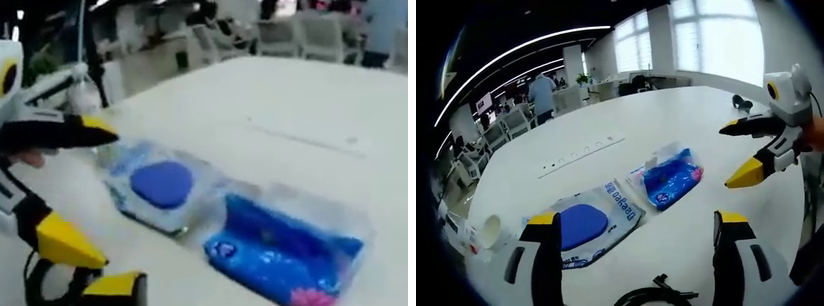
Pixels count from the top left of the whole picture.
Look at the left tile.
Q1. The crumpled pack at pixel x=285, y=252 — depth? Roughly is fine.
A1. Approximately 20 cm.

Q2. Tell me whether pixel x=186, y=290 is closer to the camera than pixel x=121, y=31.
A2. yep

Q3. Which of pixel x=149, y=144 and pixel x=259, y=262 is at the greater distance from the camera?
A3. Looks like pixel x=149, y=144.

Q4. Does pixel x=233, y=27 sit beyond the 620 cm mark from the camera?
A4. nope

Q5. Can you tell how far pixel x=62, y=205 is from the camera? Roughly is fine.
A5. Depth: 37 cm.

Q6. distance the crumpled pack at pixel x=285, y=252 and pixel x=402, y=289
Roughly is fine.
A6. Around 11 cm, point to point.

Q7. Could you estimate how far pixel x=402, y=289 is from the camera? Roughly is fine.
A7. That's 15 cm.

